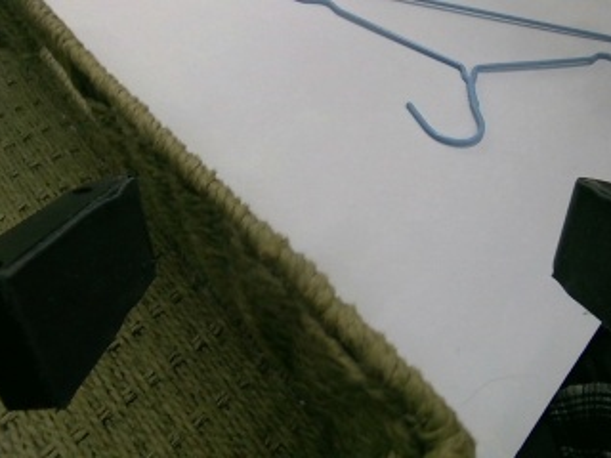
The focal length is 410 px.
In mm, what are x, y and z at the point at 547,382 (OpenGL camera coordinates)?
(119, -76, -196)

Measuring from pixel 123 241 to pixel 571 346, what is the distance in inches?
8.85

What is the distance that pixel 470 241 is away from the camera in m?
0.242

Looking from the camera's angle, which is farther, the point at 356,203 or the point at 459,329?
the point at 356,203

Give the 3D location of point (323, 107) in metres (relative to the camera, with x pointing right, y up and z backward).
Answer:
(0.014, 0.089, -0.301)

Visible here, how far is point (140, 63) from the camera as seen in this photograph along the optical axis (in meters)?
0.314

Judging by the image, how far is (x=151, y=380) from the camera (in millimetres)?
183

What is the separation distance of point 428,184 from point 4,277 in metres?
0.245

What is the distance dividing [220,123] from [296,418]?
19.4 centimetres

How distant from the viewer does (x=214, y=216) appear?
0.352 ft

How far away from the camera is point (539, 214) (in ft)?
0.851

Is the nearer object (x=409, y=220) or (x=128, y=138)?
(x=128, y=138)

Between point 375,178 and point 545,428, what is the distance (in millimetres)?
188

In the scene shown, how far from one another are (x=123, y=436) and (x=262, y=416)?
0.184 ft

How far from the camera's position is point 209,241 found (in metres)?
0.131

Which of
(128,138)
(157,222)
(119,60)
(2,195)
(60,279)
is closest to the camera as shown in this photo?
(60,279)

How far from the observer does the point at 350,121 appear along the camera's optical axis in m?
0.296

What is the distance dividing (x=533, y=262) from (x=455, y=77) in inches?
6.97

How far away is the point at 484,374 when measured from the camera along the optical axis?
0.643 ft

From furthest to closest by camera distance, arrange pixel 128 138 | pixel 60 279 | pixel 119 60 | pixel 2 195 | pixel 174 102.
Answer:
pixel 119 60, pixel 174 102, pixel 2 195, pixel 128 138, pixel 60 279

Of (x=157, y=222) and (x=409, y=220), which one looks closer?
(x=157, y=222)

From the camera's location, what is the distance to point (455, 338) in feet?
0.676

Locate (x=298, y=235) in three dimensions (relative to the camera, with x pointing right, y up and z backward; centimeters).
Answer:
(-0.3, -0.4, -23.5)
